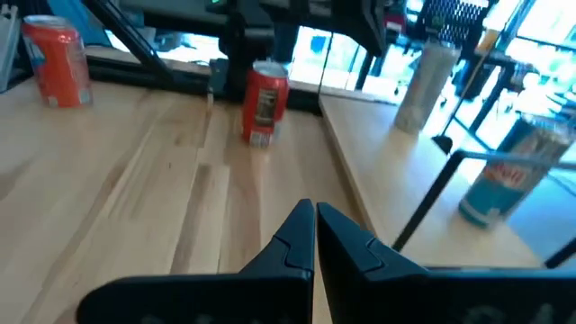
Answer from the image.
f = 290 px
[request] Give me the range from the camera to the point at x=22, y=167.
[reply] roughly 0.340 m
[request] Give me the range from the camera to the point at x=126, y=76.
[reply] roughly 0.554 m
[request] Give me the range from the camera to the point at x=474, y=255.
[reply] roughly 0.316 m
